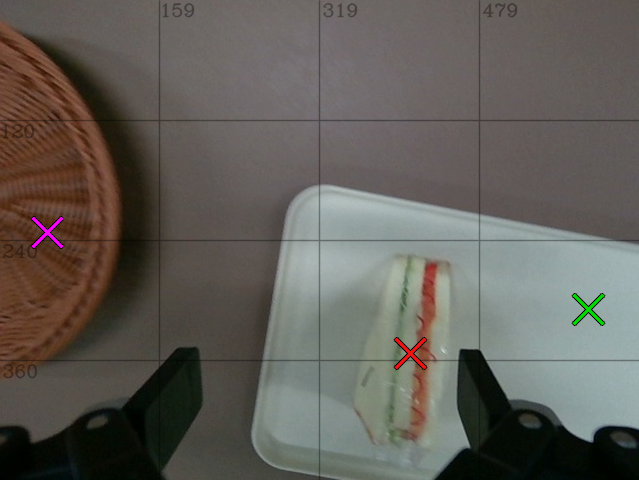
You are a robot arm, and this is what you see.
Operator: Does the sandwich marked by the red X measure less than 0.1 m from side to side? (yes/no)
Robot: yes
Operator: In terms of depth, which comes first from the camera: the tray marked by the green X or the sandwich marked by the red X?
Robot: sandwich
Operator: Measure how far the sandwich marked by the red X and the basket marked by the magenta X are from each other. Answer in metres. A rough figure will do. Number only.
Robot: 0.31
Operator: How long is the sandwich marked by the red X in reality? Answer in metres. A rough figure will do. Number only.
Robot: 0.15
